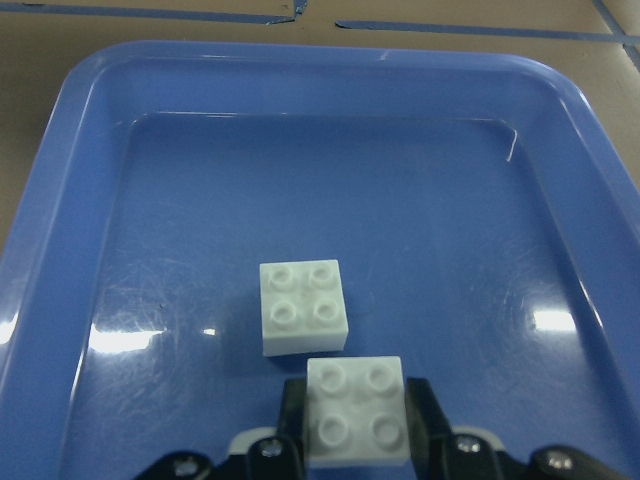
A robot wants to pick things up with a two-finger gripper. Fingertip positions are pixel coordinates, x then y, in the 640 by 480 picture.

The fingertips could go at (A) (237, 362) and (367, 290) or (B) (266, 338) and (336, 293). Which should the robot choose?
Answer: A

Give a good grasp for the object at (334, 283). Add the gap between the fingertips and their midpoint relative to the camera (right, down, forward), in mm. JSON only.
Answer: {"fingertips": [[232, 316], [365, 306]], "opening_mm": 54, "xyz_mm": [-9, 28, 189]}

